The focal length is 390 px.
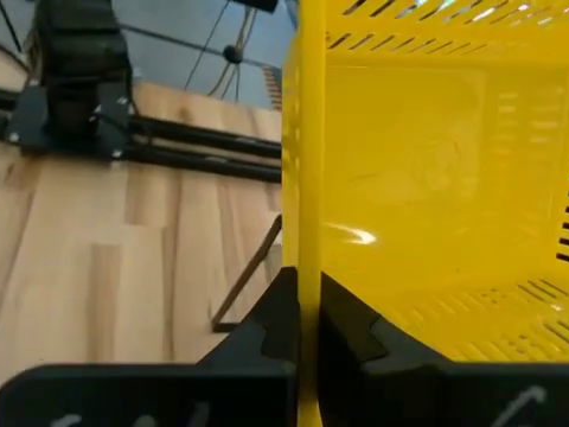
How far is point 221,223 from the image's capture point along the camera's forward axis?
0.480m

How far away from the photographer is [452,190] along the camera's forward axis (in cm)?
23.0

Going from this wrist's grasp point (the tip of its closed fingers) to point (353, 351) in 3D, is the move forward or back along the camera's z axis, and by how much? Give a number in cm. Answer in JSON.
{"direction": "back", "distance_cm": 4.6}

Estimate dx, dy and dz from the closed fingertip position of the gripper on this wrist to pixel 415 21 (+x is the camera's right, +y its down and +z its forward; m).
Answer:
(0.055, -0.110, 0.075)

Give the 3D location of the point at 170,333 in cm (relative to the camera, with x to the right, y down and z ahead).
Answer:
(-11.0, 11.5, 36.4)

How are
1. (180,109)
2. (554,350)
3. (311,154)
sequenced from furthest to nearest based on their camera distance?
(180,109) > (554,350) > (311,154)

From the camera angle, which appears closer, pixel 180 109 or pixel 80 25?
pixel 80 25

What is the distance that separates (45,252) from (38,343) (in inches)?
3.65

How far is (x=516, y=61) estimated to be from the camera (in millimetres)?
222

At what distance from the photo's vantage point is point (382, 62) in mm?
206

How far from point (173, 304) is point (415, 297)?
9.85 inches

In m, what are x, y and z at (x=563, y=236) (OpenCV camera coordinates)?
(0.171, 0.014, 0.241)

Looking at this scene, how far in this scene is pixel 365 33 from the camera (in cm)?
18.5

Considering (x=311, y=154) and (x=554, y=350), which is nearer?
(x=311, y=154)

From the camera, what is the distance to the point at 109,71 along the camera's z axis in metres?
0.406

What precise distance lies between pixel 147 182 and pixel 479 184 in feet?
1.232

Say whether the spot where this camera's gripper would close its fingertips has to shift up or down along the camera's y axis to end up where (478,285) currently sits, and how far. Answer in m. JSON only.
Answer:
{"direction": "down", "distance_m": 0.024}

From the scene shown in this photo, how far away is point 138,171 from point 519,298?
42.2cm

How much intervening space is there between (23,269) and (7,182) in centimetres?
11.3

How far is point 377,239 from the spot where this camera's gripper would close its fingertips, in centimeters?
12.2

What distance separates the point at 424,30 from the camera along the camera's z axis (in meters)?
0.190

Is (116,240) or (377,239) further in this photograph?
(116,240)

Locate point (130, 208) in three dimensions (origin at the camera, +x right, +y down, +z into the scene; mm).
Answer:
(-178, -6, 440)

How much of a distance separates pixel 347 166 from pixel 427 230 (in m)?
0.064

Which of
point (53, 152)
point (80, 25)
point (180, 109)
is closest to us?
point (80, 25)

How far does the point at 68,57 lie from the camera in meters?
0.373

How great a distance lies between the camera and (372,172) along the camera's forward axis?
0.709ft
